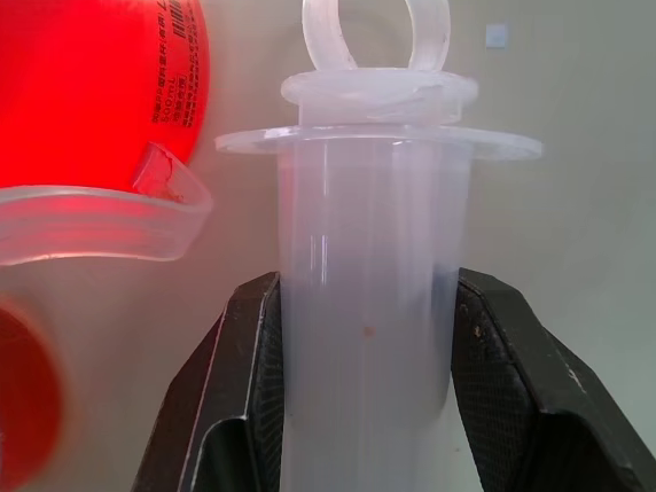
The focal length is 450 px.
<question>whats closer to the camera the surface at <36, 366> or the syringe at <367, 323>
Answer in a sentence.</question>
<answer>Comparing how far the surface at <36, 366> and the syringe at <367, 323> are from the camera, the nearer is the syringe at <367, 323>.</answer>
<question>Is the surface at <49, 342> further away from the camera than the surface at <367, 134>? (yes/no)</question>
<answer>Yes</answer>
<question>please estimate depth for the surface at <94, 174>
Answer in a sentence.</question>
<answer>The surface at <94, 174> has a depth from the camera of 9.6 centimeters.</answer>
